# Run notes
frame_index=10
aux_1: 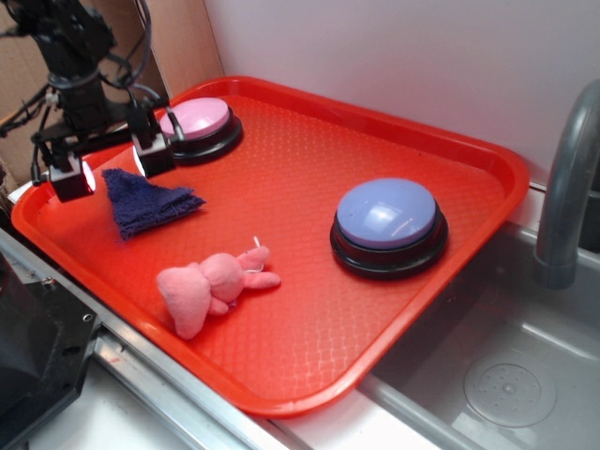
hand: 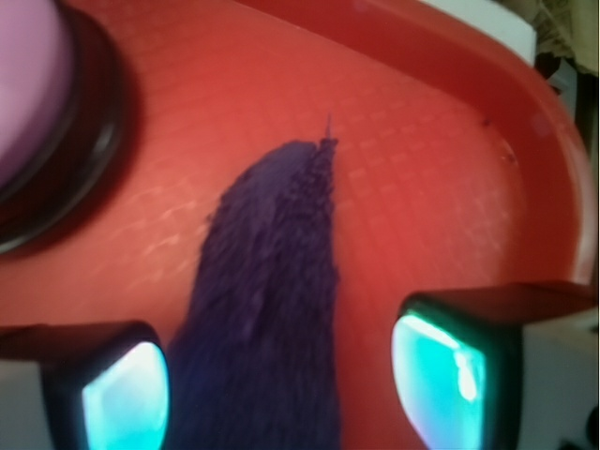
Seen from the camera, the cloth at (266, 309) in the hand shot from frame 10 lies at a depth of three inches.
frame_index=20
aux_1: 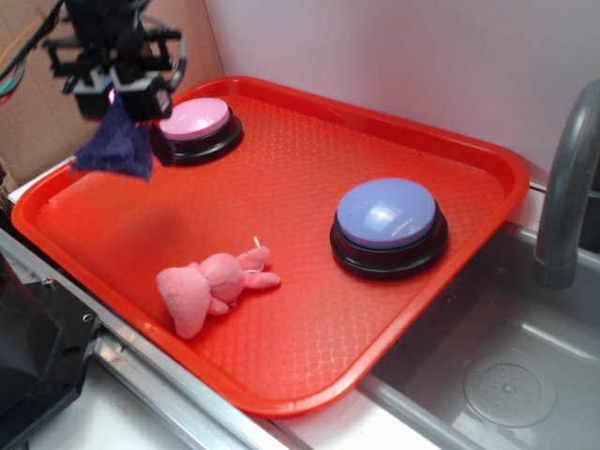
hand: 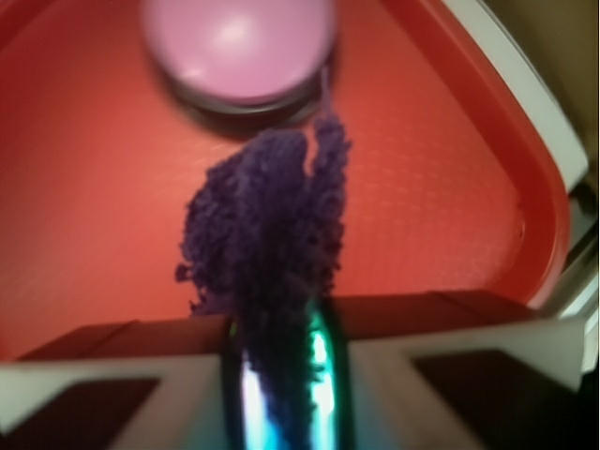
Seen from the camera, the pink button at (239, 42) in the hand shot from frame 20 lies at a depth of five inches.
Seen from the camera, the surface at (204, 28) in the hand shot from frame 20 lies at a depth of four inches.
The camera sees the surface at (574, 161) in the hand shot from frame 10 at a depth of four inches.
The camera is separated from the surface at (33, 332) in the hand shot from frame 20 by six inches.
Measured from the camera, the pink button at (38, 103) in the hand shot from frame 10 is three inches away.
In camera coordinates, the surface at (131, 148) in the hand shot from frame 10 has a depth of four inches.
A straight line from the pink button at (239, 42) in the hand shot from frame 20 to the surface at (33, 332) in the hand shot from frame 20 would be seven inches long.
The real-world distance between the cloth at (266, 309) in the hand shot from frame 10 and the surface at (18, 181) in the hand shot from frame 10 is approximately three inches.
